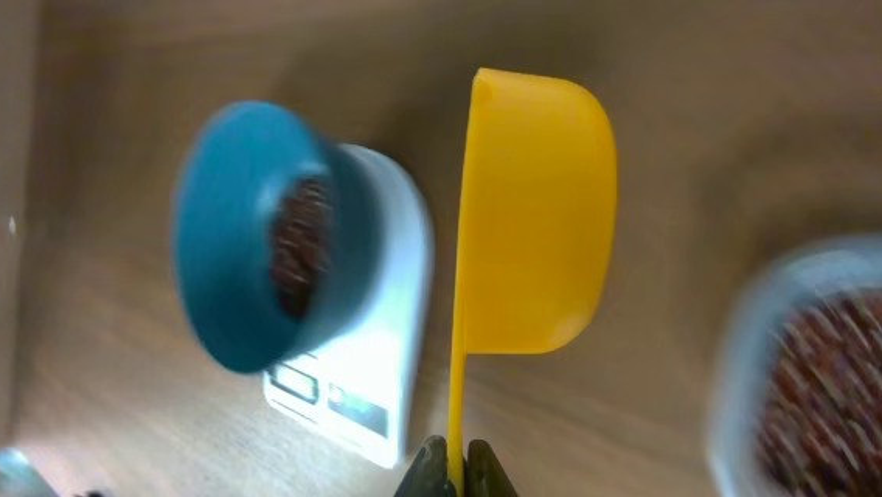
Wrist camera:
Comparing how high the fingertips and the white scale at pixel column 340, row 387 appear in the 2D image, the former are lower.
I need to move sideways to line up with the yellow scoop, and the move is 1.5 centimeters to the right.
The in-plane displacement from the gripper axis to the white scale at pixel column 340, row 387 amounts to 9.4 centimeters to the left and 16.1 centimeters down.
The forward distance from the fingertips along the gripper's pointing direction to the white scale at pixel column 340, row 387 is 23.9 centimeters.
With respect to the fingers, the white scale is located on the left.
